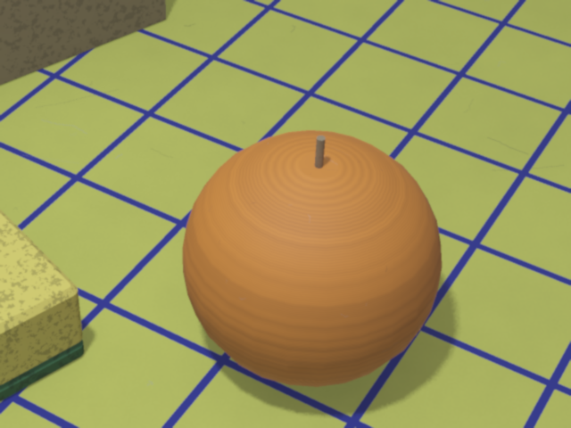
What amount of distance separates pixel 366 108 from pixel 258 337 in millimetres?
173

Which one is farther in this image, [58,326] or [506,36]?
[506,36]

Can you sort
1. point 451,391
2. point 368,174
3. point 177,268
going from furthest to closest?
point 177,268 > point 451,391 > point 368,174

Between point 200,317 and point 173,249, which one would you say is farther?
point 173,249

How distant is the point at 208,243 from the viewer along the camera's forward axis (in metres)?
0.350

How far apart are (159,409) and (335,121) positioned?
0.160m

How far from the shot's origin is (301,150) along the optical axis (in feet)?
1.168

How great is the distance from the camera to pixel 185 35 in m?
0.529

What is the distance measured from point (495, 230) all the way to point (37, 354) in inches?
6.78

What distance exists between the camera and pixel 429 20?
1.789 ft

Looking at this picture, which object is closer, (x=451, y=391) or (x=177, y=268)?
(x=451, y=391)

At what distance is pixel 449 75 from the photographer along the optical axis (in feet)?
1.687

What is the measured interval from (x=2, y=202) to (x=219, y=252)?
12.9 cm

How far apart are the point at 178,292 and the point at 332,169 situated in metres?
0.090

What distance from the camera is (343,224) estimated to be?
33.8cm

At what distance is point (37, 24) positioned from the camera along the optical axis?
0.490 meters

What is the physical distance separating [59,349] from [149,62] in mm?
172

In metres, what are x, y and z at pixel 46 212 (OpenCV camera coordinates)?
(-0.087, 0.000, 0.439)

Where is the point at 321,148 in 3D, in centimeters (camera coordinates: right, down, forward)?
(1.0, -1.9, 34.4)

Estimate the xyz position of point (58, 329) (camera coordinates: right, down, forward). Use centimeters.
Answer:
(-7.0, 3.6, 37.2)

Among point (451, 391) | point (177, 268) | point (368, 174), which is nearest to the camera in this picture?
point (368, 174)

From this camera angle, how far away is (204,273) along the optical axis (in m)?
0.350

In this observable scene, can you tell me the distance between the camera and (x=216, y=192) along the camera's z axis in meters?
0.356
